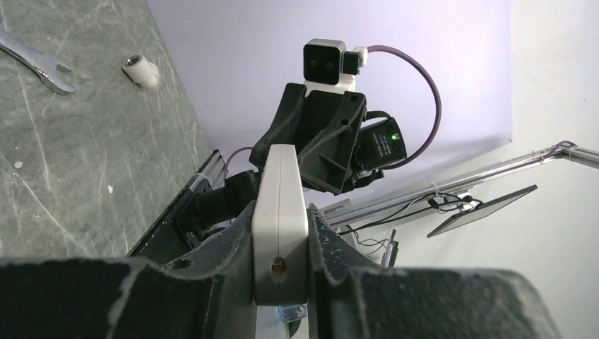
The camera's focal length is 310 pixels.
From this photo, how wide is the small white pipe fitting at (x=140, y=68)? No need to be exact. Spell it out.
four centimetres
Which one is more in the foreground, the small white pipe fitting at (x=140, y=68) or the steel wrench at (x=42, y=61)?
the steel wrench
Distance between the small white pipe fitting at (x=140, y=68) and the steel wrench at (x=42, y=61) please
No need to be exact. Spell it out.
seventeen centimetres
